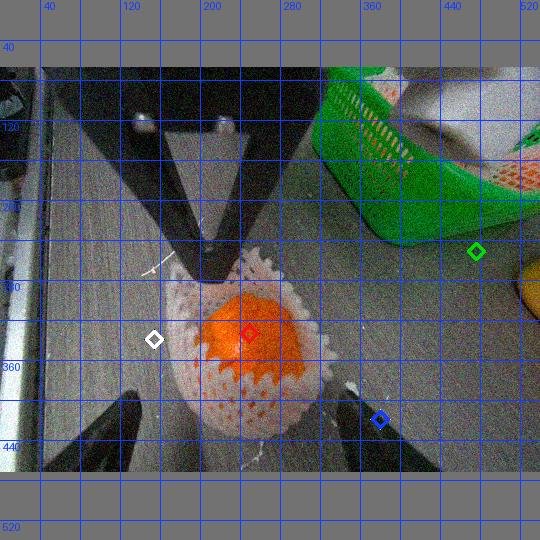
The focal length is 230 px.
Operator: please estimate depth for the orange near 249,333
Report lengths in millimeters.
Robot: 110
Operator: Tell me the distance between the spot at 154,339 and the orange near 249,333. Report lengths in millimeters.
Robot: 82
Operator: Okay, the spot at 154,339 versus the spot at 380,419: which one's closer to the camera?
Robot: spot at 380,419
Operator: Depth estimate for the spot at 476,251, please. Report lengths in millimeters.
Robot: 299
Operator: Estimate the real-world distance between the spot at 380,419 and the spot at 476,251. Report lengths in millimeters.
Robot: 304
